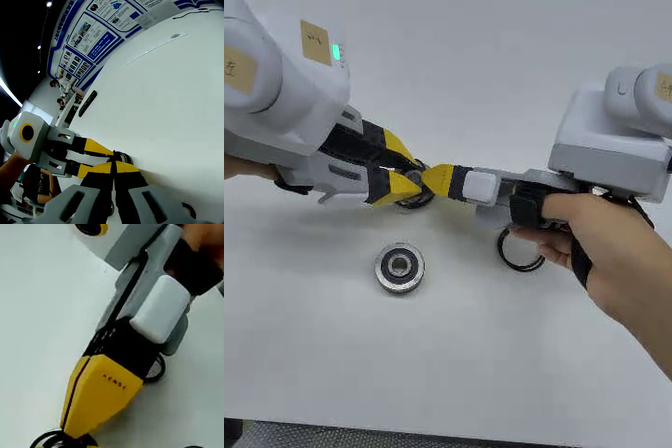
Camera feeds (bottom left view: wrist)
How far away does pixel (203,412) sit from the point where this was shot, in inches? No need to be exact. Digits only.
7
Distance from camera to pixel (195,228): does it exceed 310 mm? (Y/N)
N.
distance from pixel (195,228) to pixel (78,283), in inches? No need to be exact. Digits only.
9
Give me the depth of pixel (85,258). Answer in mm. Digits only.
416
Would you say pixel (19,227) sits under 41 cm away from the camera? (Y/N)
N.
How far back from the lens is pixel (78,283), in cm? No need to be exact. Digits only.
32
